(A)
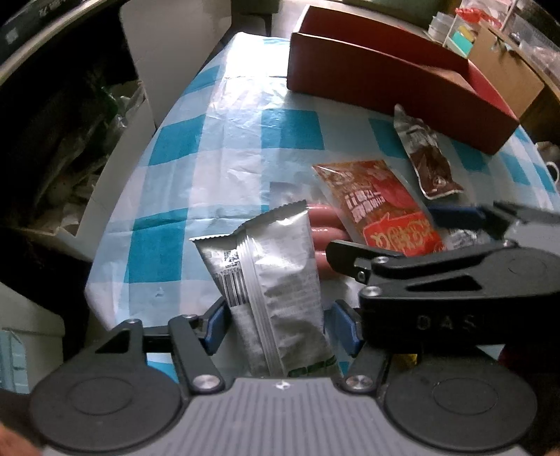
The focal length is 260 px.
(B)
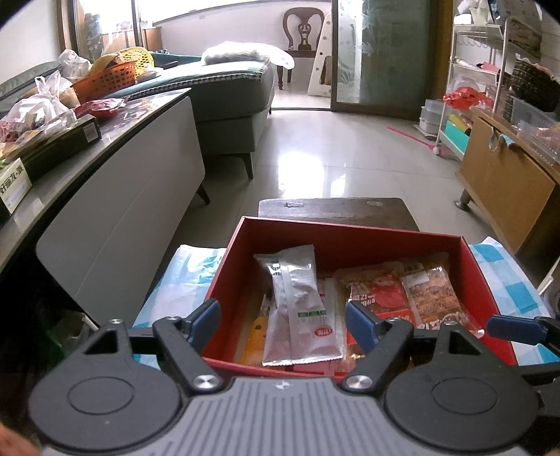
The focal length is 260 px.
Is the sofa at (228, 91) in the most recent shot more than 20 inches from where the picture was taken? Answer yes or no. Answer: Yes
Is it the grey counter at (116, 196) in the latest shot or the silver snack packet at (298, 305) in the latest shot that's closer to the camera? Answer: The silver snack packet is nearer the lens.
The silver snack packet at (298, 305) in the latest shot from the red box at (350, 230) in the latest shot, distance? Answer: I'd say 4.2 inches.
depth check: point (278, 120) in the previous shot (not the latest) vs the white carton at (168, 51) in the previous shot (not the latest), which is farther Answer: The farther one is the white carton at (168, 51) in the previous shot (not the latest).
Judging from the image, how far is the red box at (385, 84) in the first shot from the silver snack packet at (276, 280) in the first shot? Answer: Looks like 8.9 inches.
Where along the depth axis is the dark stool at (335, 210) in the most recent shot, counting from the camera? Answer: It's 17.2 inches away.
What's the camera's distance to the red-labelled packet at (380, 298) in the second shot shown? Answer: 10.1 inches or so.
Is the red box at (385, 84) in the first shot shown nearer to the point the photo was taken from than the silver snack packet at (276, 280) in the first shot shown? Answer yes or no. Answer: No
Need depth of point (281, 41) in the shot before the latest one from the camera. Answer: About 12.8 inches.
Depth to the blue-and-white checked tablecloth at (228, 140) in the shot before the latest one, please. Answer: 8.2 inches from the camera.
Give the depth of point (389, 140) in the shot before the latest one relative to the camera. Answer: Roughly 9.0 inches from the viewpoint.
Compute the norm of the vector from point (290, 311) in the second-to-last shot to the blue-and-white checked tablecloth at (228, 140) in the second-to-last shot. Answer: It's about 6.2 inches.
